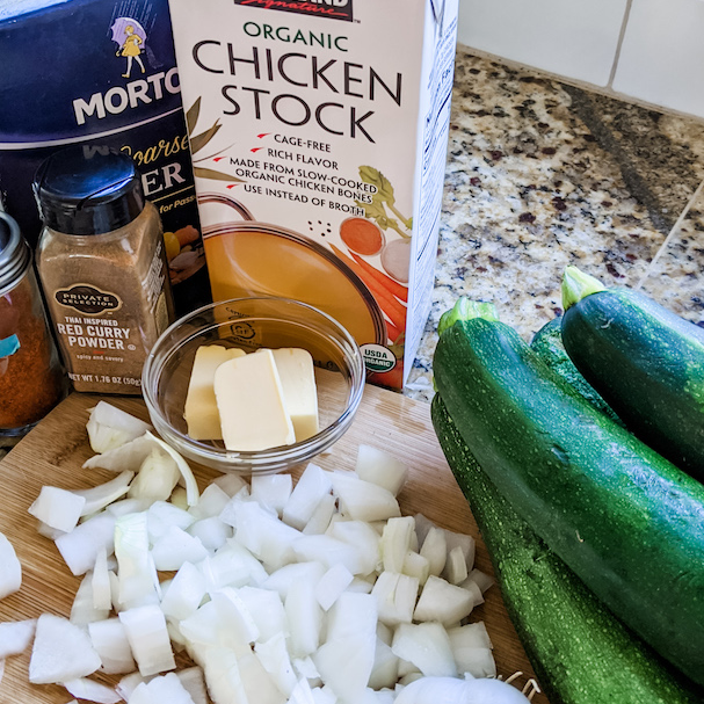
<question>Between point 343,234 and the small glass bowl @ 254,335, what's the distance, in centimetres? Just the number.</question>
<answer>8.3</answer>
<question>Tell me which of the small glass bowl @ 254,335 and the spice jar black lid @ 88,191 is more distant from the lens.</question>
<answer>small glass bowl</answer>
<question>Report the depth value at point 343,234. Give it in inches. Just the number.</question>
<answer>24.6</answer>
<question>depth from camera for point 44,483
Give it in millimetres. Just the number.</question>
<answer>625</answer>
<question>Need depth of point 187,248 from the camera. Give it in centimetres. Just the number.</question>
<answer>68.2</answer>
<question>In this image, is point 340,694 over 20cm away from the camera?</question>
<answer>yes</answer>
